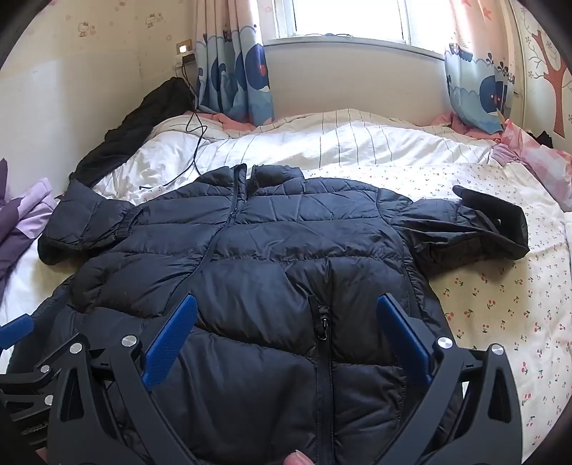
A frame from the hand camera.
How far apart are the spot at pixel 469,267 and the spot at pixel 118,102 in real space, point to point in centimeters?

approximately 135.4 centimeters

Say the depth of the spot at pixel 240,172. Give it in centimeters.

approximately 46.8 centimeters

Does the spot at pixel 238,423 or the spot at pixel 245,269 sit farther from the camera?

the spot at pixel 245,269

